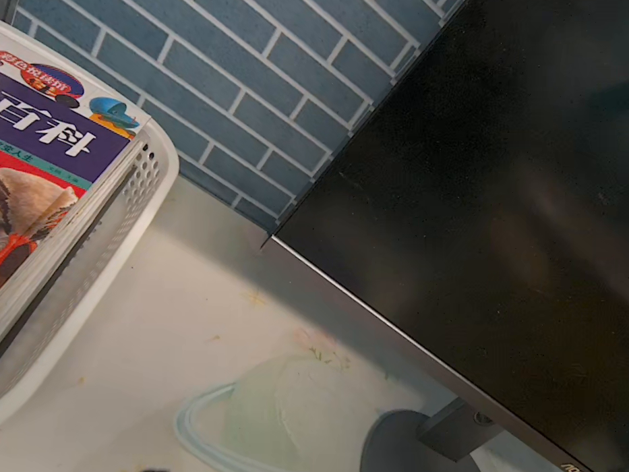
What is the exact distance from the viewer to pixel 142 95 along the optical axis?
57.6 cm

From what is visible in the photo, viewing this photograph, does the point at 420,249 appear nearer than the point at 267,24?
Yes

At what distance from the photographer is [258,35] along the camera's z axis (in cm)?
51.4

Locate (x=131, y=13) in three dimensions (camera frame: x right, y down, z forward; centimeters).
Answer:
(-19.4, -22.8, 52.5)

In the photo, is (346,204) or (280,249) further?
(280,249)

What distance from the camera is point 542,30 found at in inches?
7.74

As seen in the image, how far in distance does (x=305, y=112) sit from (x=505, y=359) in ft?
1.188

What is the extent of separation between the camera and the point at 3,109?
34.5 centimetres

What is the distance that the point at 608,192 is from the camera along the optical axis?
23.1cm

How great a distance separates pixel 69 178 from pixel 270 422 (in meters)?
0.256

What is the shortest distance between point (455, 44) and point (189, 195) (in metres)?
0.434

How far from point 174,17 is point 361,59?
0.207m

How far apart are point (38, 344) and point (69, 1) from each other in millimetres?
370

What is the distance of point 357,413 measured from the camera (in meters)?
0.502

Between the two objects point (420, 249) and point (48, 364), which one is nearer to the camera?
point (420, 249)

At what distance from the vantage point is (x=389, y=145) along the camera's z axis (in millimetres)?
238

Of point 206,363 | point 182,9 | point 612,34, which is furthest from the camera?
point 182,9

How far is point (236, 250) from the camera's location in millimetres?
567

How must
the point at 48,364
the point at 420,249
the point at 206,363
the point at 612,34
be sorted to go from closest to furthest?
the point at 612,34
the point at 420,249
the point at 48,364
the point at 206,363

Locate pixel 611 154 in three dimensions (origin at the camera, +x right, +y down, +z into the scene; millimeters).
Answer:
(161, -41, 221)

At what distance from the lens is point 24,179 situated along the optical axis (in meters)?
0.315

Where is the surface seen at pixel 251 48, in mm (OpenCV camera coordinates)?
(-68, -199, 523)

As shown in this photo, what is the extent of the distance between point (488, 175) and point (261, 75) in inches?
14.50
